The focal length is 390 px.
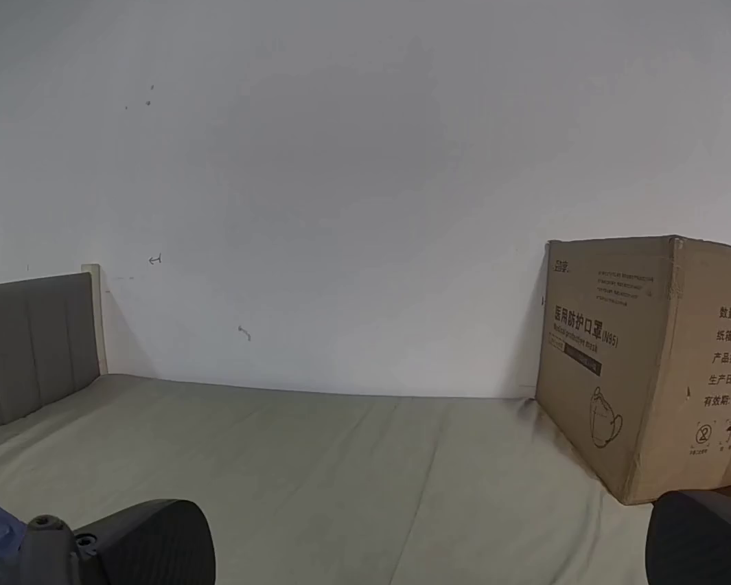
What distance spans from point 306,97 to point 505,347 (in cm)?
98.6

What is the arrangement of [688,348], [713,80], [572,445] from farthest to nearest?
[713,80] > [572,445] > [688,348]

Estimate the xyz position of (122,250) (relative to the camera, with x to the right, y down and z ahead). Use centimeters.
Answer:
(-85.4, -15.5, 121.1)

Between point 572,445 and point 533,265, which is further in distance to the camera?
point 533,265

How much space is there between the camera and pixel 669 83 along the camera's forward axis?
0.971m

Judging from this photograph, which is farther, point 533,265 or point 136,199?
point 136,199

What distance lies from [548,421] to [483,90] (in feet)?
3.257

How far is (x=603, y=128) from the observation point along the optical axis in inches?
40.47

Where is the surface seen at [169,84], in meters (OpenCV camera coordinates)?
(-0.699, -0.714, 1.143)

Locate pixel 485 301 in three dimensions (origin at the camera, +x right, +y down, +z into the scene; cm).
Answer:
(35.8, 2.4, 112.7)

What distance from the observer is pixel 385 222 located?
1.130 m

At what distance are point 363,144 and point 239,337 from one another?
0.698m

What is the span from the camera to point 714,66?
928mm

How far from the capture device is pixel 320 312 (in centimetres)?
117.1

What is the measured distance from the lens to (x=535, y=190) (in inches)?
42.44

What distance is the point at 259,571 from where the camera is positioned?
0.430 m

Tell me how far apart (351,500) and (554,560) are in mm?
349

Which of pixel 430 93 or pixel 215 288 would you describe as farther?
pixel 215 288

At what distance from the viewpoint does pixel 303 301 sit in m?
1.172

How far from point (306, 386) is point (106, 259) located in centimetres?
85.2

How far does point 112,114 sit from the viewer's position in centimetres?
116.9

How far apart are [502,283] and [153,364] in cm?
119.1

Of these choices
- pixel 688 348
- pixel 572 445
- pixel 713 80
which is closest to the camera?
pixel 688 348
